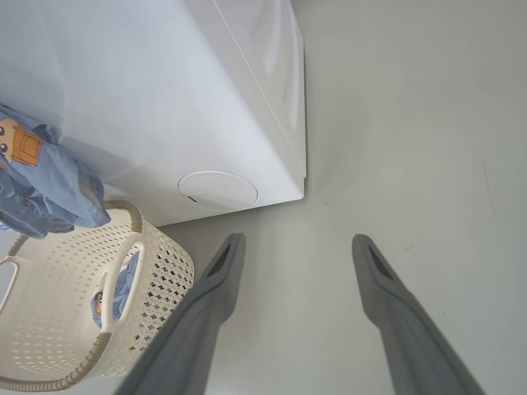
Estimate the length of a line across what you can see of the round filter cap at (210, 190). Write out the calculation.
Actual size ≈ 10.8 cm
Edge pixels: (176, 187), (257, 195)
Apparent size = sqrt((257 - 176)^2 + (195 - 187)^2) = 81 px
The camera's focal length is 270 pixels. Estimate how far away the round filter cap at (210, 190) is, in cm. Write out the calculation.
Distance = focal length * actual size / apparent size = 270 * 10.8 / 81 = 36.0 cm
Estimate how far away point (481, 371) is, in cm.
24.5
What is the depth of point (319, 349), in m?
0.306
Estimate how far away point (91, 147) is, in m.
0.288
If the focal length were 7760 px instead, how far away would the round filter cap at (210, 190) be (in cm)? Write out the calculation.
Distance = focal length * actual size / apparent size = 7760 * 10.8 / 81 = 1034.7 cm
